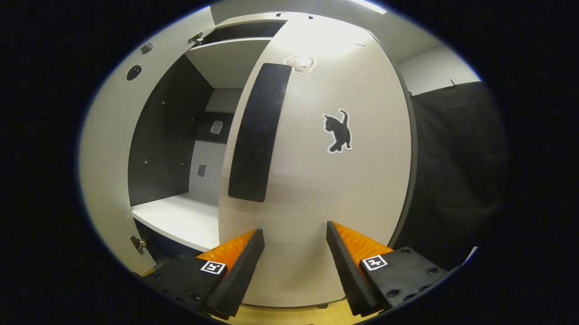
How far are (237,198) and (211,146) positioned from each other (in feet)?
1.286

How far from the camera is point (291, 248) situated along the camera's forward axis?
0.498 feet

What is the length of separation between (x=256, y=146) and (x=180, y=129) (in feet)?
1.163

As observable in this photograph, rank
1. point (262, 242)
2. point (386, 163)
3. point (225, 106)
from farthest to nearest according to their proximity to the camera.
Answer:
1. point (225, 106)
2. point (386, 163)
3. point (262, 242)

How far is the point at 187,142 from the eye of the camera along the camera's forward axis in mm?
381

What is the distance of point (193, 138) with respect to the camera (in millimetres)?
417

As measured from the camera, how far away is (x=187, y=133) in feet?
1.211

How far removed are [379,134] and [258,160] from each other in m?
0.158

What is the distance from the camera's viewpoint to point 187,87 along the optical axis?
0.277 metres

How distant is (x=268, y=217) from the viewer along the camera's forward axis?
14.9cm

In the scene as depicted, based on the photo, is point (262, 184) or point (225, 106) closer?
point (262, 184)

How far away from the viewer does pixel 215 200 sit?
43.4 centimetres

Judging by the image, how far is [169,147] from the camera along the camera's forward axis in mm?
288

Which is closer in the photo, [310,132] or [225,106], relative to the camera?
[310,132]

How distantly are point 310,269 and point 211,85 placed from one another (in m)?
0.655

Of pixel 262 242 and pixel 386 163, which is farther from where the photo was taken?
pixel 386 163

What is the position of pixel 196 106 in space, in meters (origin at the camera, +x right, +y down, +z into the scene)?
(-0.314, -0.225, 0.365)

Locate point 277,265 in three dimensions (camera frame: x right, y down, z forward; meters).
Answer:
(-0.017, 0.153, 0.151)

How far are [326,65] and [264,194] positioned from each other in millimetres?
218

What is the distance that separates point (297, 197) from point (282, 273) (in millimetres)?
140

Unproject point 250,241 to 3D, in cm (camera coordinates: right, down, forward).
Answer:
(-3.7, 8.0, 11.4)

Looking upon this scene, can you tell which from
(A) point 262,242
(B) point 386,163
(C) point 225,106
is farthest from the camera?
(C) point 225,106

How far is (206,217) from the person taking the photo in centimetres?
26.8
